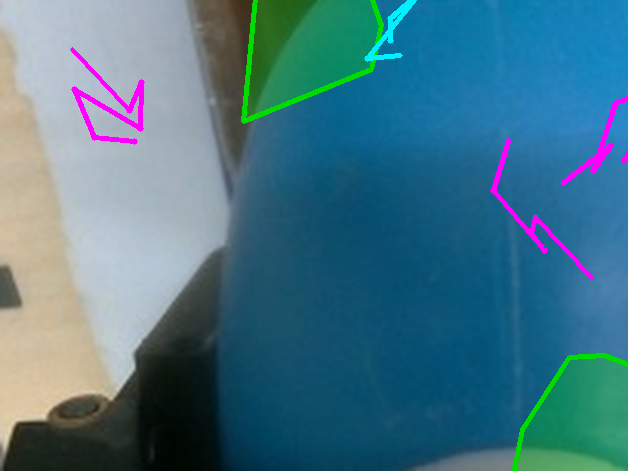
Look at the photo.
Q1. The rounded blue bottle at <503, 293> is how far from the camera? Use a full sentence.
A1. The distance from the camera to the rounded blue bottle at <503, 293> is 6.2 cm.

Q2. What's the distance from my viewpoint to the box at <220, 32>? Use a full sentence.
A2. The estimated depth of the box at <220, 32> from the camera is 10.3 cm.

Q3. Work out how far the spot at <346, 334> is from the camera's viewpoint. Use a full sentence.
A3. Looking through the camera, the spot at <346, 334> is about 6.6 cm away.

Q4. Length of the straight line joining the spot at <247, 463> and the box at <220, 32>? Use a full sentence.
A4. The 3D distance between the spot at <247, 463> and the box at <220, 32> comes to 6.4 cm.

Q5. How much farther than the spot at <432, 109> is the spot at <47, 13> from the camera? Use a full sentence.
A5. The camera's distance to the spot at <47, 13> is greater than its distance to the spot at <432, 109> by 20.9 cm.

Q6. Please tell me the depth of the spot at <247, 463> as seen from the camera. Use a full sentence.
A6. The estimated depth of the spot at <247, 463> from the camera is 7.1 cm.

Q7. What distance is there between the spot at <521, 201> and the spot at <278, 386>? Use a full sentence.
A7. Between the spot at <521, 201> and the spot at <278, 386>, the distance is 3.1 cm.

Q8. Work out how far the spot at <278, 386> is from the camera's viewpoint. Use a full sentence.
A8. The spot at <278, 386> is at a depth of 6.8 cm.

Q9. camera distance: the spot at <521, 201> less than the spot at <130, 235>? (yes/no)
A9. Yes

